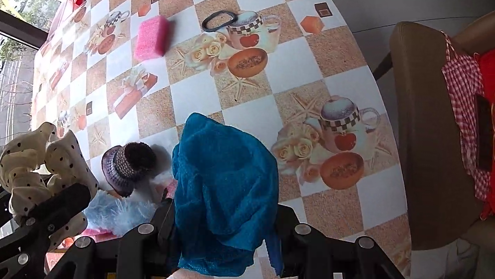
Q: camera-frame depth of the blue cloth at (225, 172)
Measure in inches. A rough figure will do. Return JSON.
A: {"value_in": 4}
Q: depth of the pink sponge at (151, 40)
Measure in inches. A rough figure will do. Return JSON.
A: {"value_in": 12}
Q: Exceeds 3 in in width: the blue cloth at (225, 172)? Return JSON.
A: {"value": false}
